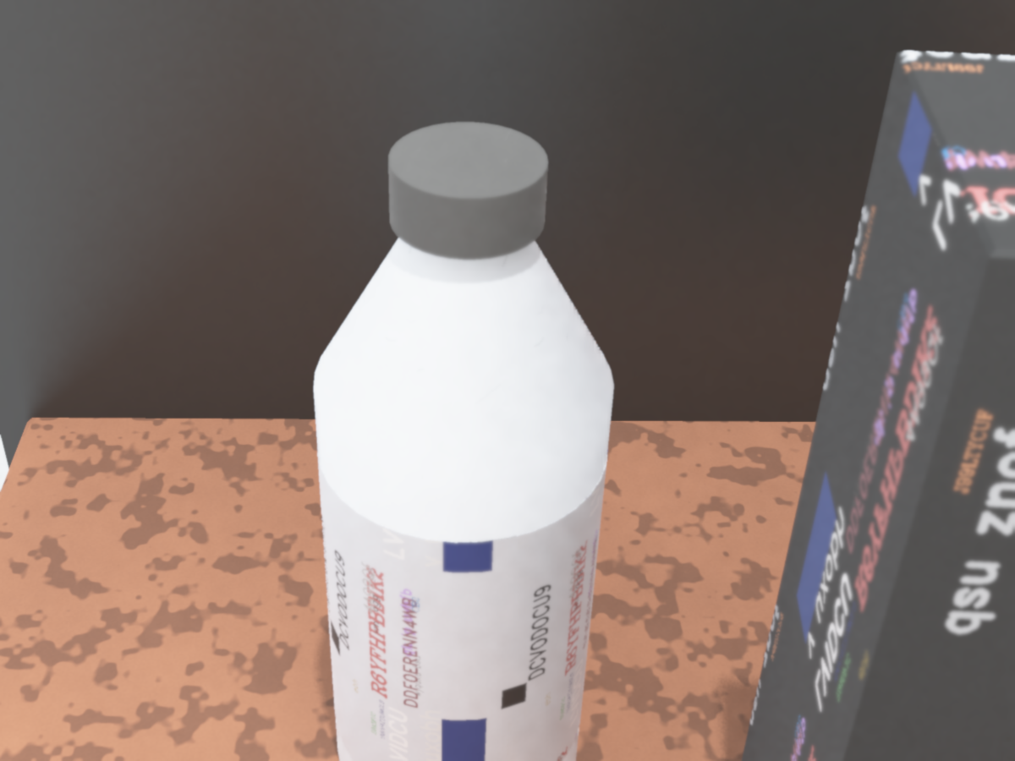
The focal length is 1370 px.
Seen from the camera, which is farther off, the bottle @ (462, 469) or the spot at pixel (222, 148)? spot at pixel (222, 148)
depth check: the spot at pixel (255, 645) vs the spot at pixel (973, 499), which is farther spot at pixel (255, 645)
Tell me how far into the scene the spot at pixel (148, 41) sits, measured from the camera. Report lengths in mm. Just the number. 381
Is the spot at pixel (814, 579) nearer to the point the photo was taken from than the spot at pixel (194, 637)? yep
